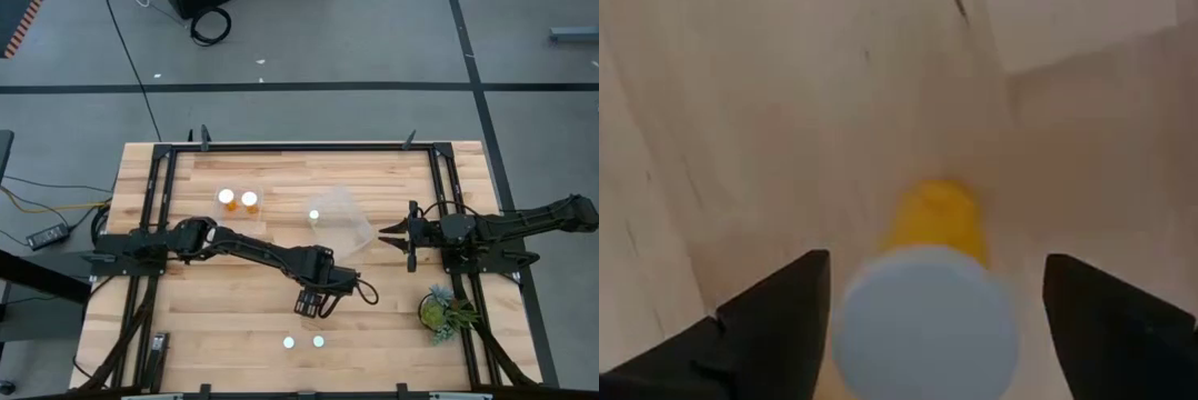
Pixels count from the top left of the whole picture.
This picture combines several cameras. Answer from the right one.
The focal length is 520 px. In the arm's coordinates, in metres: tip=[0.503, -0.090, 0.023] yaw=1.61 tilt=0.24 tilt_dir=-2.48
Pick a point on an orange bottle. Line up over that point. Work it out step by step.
Orange bottle: pixel (922, 318)
Spot straight below the gripper: (947, 282)
Gap right in the picture ≈ -0.002 m
Gap up in the picture ≈ 0.005 m (measured in the arm's xy plane; from this camera angle, the point appears below the landing spot)
Picture right, in the arm's axes = (cos(yaw), sin(yaw)) = (cos(1.61), sin(1.61)) = (-0.039, 0.999)
Picture up, in the arm's axes = (-sin(yaw), cos(yaw)) = (-0.999, -0.039)
Move = gap right * picture right + gap up * picture up = -0.002 * (-0.039, 0.999) + 0.005 * (-0.999, -0.039) = (-0.005, -0.002) m
Target = tip + move = (0.503, -0.090) + (-0.005, -0.002) = (0.498, -0.092) m
Distance to move = sqrt((-0.005)^2 + (-0.002)^2) = 0.005 m
Lined up before the move (within 0.02 m)? 0.005 < 0.02, so yes
